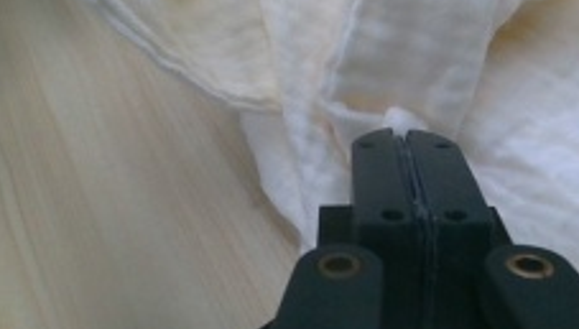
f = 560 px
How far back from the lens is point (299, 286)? It's about 66 millimetres away.
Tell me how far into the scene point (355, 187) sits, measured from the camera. I'd estimate 85 millimetres.
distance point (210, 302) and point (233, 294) Approximately 6 millimetres.
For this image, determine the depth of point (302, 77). Looks like 126 millimetres.
